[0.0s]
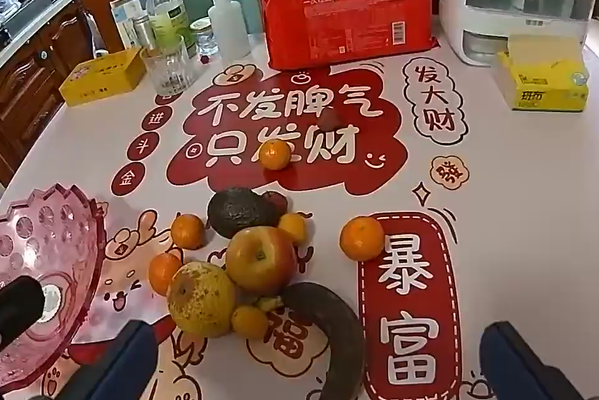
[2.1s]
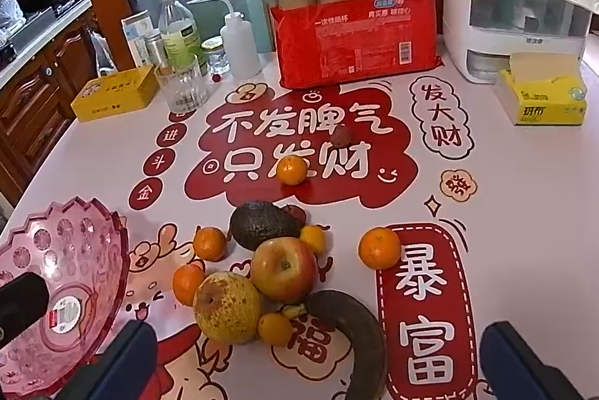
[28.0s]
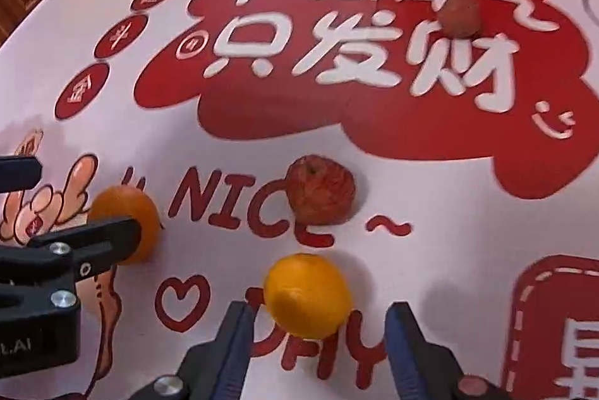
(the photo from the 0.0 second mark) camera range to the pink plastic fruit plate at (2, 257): 40.5 centimeters
